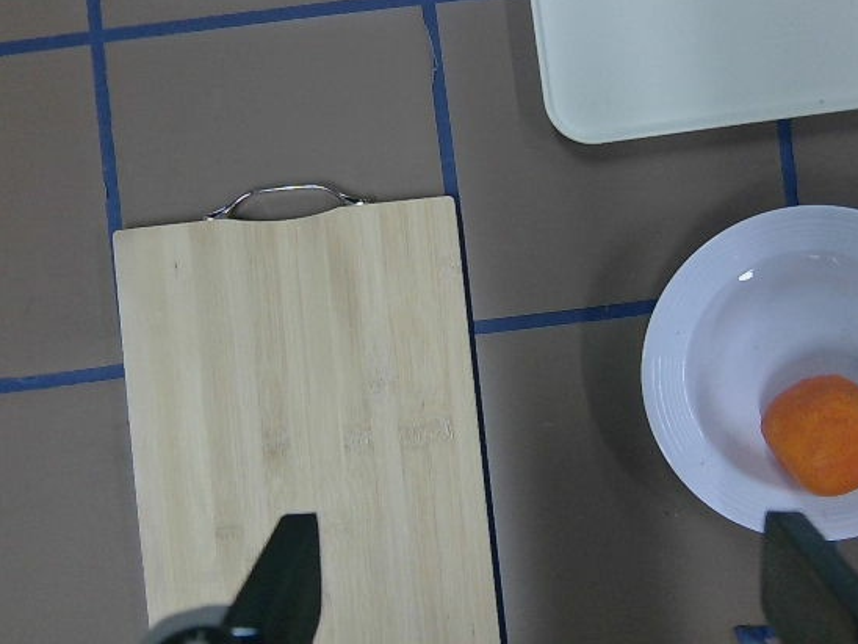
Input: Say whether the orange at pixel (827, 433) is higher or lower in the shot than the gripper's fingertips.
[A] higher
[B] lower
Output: [A] higher
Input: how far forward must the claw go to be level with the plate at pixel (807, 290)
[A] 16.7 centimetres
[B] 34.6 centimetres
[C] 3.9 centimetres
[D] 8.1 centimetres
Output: [B] 34.6 centimetres
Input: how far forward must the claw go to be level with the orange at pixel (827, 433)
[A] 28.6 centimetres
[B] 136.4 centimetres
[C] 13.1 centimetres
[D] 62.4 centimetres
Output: [A] 28.6 centimetres
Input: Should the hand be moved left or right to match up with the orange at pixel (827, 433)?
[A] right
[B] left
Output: [A] right
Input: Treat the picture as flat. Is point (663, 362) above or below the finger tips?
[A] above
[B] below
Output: [A] above
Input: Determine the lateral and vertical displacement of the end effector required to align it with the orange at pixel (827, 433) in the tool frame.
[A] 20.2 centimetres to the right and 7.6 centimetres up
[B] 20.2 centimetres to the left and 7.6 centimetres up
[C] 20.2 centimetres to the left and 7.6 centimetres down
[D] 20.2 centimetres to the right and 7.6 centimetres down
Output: [D] 20.2 centimetres to the right and 7.6 centimetres down
